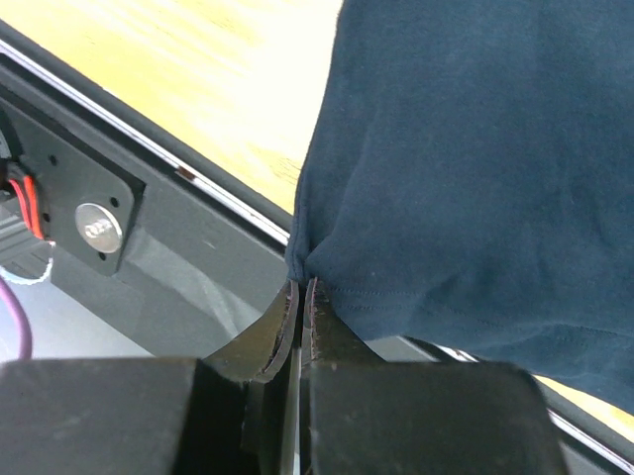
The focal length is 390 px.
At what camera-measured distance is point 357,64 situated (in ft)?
0.433

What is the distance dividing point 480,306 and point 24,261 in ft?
0.927

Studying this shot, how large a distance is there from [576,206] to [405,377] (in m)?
0.127

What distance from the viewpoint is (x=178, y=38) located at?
159mm

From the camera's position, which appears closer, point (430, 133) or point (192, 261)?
point (430, 133)

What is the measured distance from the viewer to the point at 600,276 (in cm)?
13.2

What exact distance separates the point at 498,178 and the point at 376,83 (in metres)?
0.052

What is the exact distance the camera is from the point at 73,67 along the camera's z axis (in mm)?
184

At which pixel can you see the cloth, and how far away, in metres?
(466, 169), 0.133 metres

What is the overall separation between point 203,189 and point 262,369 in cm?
14.1

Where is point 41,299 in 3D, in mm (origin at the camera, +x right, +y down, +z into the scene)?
(-195, 41, 271)

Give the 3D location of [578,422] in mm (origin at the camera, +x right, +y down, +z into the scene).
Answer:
(117, 82, 174)

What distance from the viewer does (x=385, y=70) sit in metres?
0.129

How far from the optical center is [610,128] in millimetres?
119

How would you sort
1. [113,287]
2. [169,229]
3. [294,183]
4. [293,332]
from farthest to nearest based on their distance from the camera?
[113,287], [169,229], [294,183], [293,332]

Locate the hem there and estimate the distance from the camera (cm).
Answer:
(301, 263), 14.8 cm

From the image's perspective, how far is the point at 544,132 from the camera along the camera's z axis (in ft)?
0.406

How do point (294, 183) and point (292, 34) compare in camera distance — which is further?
point (294, 183)

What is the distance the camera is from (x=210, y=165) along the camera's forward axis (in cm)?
18.3
